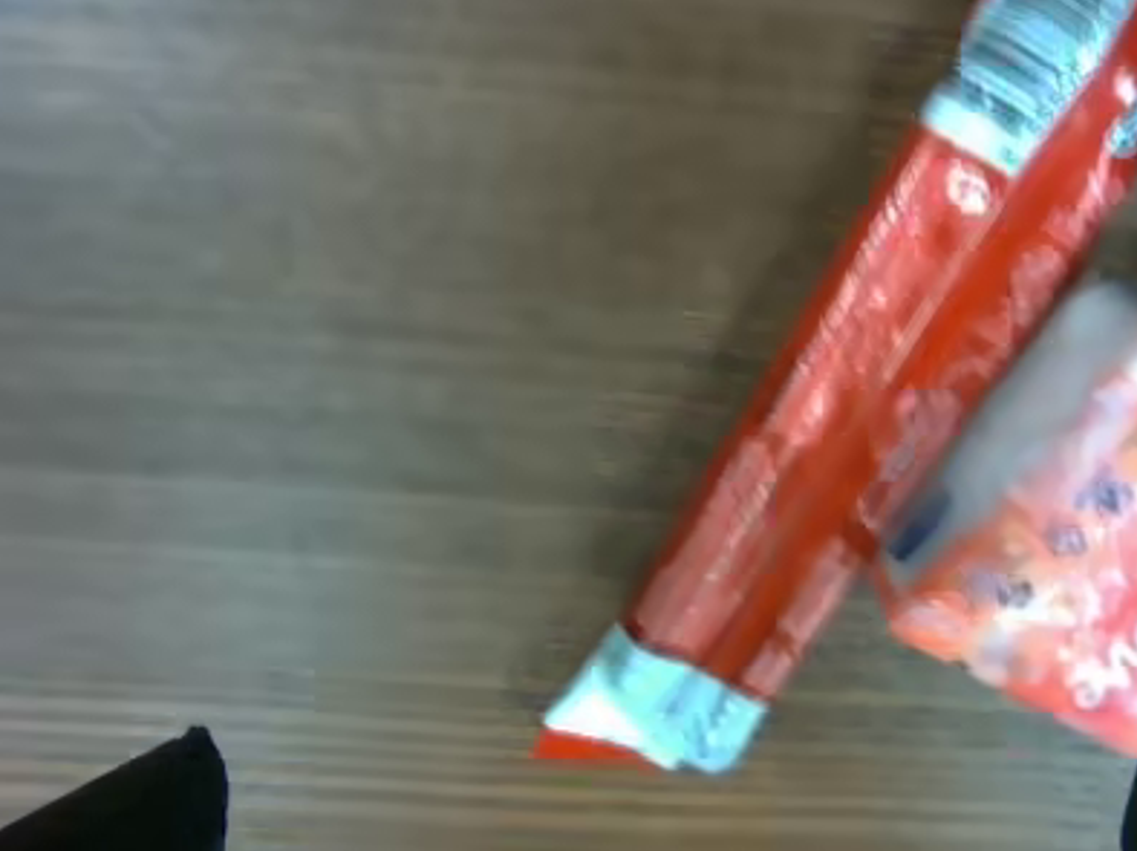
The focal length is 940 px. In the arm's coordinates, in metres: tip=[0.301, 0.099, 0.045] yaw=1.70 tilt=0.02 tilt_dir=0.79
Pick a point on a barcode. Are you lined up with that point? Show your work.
Barcode: pixel (1046, 1)
Going straight down, the gripper lands at: (671, 538)
Offset right in the image ≈ 0.044 m
Offset up in the image ≈ 0.072 m
Image right, in the arm's axes = (cos(yaw), sin(yaw)) = (cos(1.70), sin(1.70)) = (-0.129, 0.992)
Image up, in the arm's axes = (-sin(yaw), cos(yaw)) = (-0.992, -0.129)
Move = offset right × image right + offset up × image up = 0.044 × (-0.129, 0.992) + 0.072 × (-0.992, -0.129) = (-0.077, 0.034) m
New position = tip + move = (0.301, 0.099) + (-0.077, 0.034) = (0.224, 0.133) m
Length of the move = √((-0.077)² + 0.034²) = 0.084 m
Lined up (within 0.02 m)? 0.084 ≥ 0.02, so no
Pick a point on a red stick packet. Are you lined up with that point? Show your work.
Red stick packet: pixel (916, 362)
Going straight down, the gripper lands at: (671, 538)
Offset right in the image ≈ 0.032 m
Offset up in the image ≈ 0.029 m
Image right, in the arm's axes = (cos(yaw), sin(yaw)) = (cos(1.70), sin(1.70)) = (-0.129, 0.992)
Image up, in the arm's axes = (-sin(yaw), cos(yaw)) = (-0.992, -0.129)
Move = offset right × image right + offset up × image up = 0.032 × (-0.129, 0.992) + 0.029 × (-0.992, -0.129) = (-0.033, 0.028) m
New position = tip + move = (0.301, 0.099) + (-0.033, 0.028) = (0.268, 0.127) m
Length of the move = √((-0.033)² + 0.028²) = 0.043 m
Lined up (within 0.02 m)? 0.043 ≥ 0.02, so no
